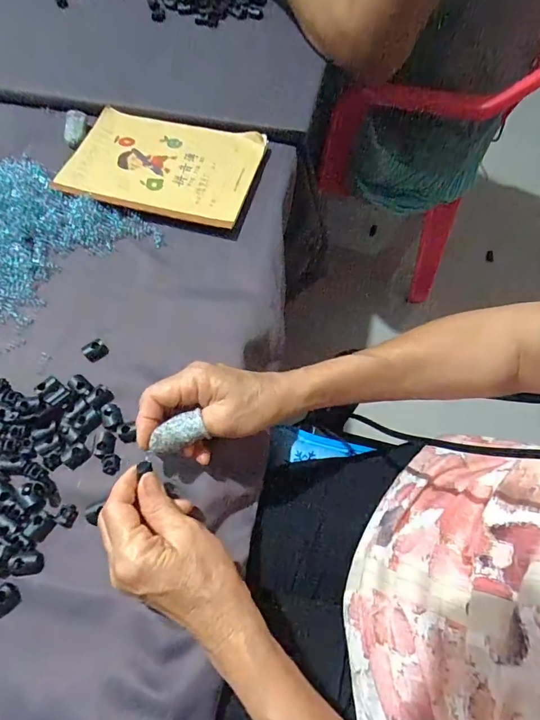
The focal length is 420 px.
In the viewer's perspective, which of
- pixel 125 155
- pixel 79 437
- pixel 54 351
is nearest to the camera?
pixel 79 437

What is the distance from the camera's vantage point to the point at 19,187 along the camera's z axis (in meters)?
0.452

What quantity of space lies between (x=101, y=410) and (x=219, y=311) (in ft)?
0.482

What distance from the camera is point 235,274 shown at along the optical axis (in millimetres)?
436

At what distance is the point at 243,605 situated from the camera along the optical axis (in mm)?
261

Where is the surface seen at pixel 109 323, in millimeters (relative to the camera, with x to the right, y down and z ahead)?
(-158, -36, 412)

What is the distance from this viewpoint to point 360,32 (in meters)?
0.592

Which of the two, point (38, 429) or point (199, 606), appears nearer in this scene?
point (199, 606)

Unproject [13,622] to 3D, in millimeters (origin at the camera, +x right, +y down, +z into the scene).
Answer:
(-182, 187, 298)

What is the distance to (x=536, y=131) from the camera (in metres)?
1.316

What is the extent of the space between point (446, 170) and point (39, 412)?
0.727 meters

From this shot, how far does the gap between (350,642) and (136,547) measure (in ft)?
0.633

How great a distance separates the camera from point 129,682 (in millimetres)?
283

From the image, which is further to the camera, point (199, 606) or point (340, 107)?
point (340, 107)

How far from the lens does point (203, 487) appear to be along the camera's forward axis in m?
0.343

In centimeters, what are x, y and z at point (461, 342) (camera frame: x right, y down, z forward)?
(16.2, -1.5, 35.5)

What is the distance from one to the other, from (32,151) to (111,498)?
501 mm

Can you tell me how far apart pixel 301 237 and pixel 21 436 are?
0.511 m

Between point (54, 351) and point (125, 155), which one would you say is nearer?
point (54, 351)

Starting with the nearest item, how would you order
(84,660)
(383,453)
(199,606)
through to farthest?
(199,606)
(84,660)
(383,453)

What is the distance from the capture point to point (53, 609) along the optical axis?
301mm

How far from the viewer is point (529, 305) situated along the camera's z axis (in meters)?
0.359

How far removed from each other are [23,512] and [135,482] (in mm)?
107
